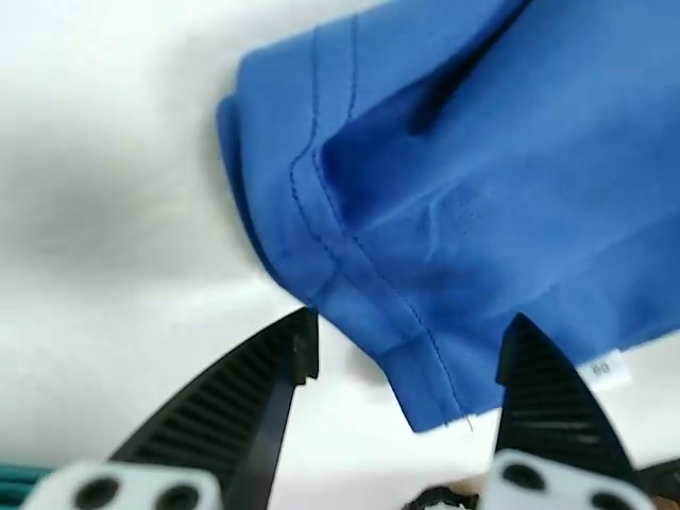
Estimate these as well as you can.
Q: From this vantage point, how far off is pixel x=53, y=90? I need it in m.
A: 0.098 m.
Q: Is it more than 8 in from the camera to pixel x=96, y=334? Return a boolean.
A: False
